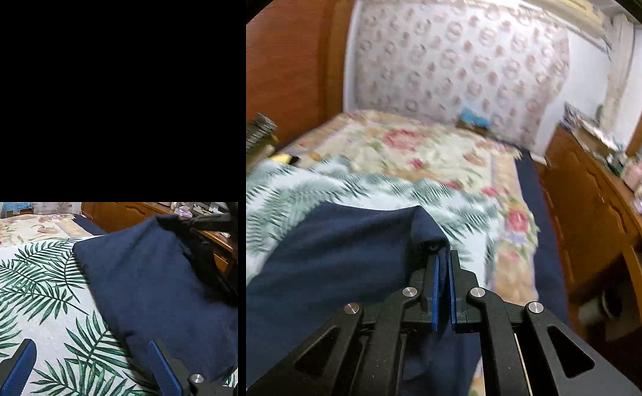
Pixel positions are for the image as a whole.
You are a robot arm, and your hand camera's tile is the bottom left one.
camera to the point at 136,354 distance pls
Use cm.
18.6cm.
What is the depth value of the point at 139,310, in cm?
22.6cm.
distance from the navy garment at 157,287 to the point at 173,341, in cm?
8.6cm.
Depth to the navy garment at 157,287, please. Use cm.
25.5cm.
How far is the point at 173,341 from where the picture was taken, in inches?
7.9in.
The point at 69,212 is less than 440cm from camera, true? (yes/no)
Yes.
